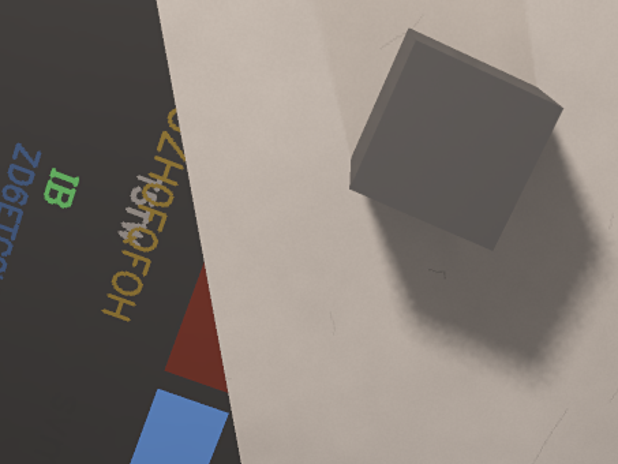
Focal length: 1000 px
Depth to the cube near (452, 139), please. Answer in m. around 0.268 metres
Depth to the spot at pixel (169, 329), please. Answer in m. around 0.334 metres
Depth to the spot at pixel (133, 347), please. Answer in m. around 0.337 metres
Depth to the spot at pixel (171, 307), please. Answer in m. around 0.332 metres
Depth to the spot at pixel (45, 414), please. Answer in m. around 0.345 metres
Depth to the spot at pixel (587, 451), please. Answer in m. around 0.339 metres
